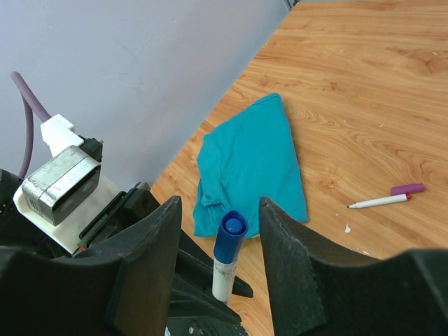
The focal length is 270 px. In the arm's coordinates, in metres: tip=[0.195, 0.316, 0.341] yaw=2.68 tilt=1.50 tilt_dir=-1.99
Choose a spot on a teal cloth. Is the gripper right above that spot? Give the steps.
Teal cloth: at (252, 161)
Going straight down, the gripper lands at: (345, 298)
Error right in the picture ≈ -0.110 m
Error up in the picture ≈ 0.261 m
Picture right, in the arm's axes = (cos(yaw), sin(yaw)) = (cos(2.68), sin(2.68)) = (-0.895, 0.445)
Picture up, in the arm's axes = (-sin(yaw), cos(yaw)) = (-0.445, -0.895)
Move = error right × picture right + error up × picture up = -0.110 × (-0.895, 0.445) + 0.261 × (-0.445, -0.895) = (-0.018, -0.283) m
Target = tip + move = (0.195, 0.316) + (-0.018, -0.283) = (0.177, 0.033) m
Length of the move = √((-0.018)² + (-0.283)²) = 0.284 m
Lined up (within 0.02 m)? 0.284 ≥ 0.02, so no
